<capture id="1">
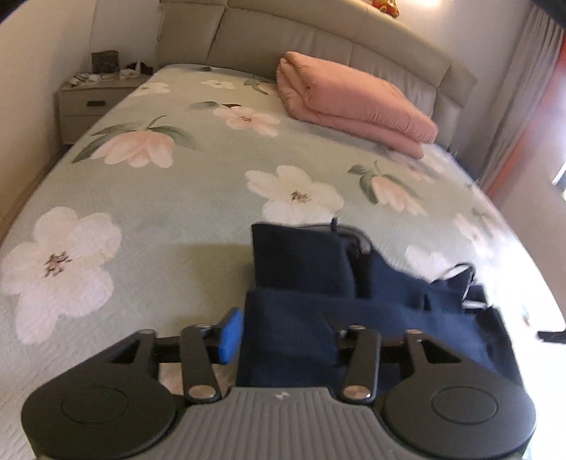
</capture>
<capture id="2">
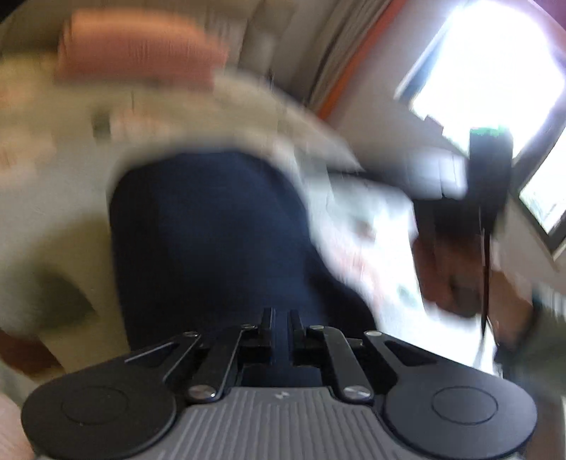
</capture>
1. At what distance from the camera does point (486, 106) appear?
about 114.8 centimeters
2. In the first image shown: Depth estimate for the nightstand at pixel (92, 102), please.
about 92.6 centimeters
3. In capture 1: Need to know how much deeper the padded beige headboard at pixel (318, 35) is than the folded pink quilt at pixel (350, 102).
about 21.0 centimeters
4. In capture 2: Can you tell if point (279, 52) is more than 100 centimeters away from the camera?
yes
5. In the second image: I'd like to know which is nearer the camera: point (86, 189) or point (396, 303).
point (86, 189)
